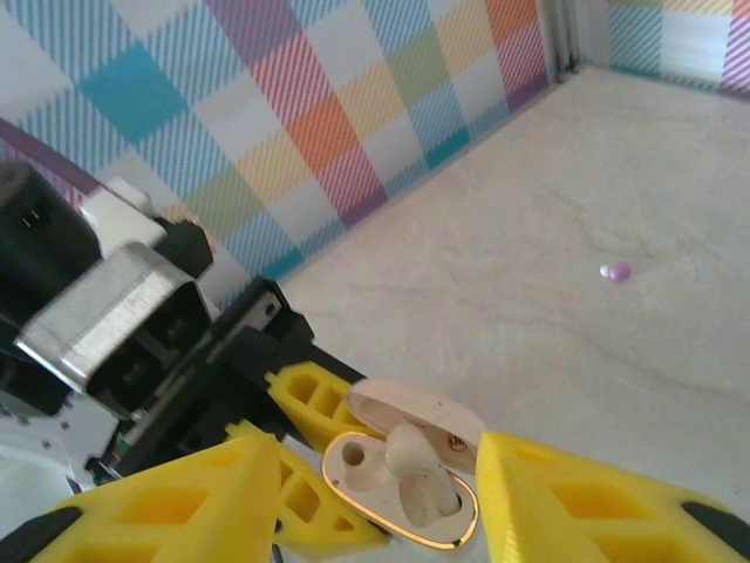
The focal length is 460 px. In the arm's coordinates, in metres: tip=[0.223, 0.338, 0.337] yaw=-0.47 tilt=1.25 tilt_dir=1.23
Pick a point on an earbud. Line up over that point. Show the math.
Earbud: at (410, 454)
Spot straight below the gripper: (450, 532)
Offset right in the image: about -0.003 m
Offset up in the image: about 0.014 m
Image right, in the arm's axes = (cos(yaw), sin(yaw)) = (cos(-0.47), sin(-0.47)) = (0.892, -0.453)
Image up, in the arm's axes = (-sin(yaw), cos(yaw)) = (0.453, 0.892)
Move = offset right * image right + offset up * image up = -0.003 * (0.892, -0.453) + 0.014 * (0.453, 0.892) = (0.004, 0.014) m
Target = tip + move = (0.223, 0.338) + (0.004, 0.014) = (0.227, 0.352) m
Distance to move = sqrt(0.004^2 + 0.014^2) = 0.015 m
Lined up before the move (within 0.02 m)? 0.015 < 0.02, so yes
